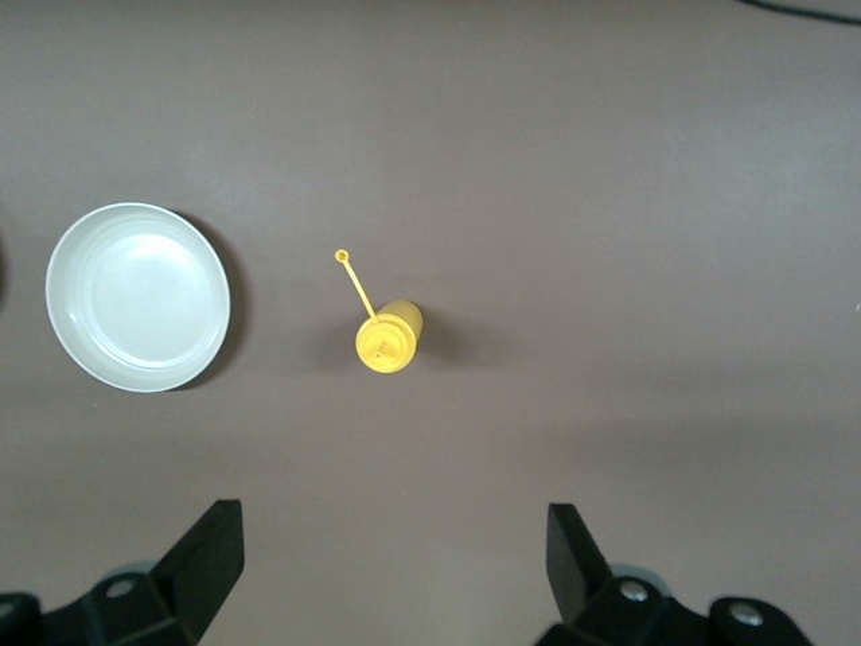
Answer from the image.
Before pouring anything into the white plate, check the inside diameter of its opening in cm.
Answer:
Around 19 cm
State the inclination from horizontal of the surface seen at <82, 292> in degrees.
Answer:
Around 20 degrees
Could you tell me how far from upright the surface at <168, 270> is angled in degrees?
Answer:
Around 89 degrees
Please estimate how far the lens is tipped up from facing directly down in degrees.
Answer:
Around 8 degrees
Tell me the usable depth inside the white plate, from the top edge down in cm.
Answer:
Around 2 cm
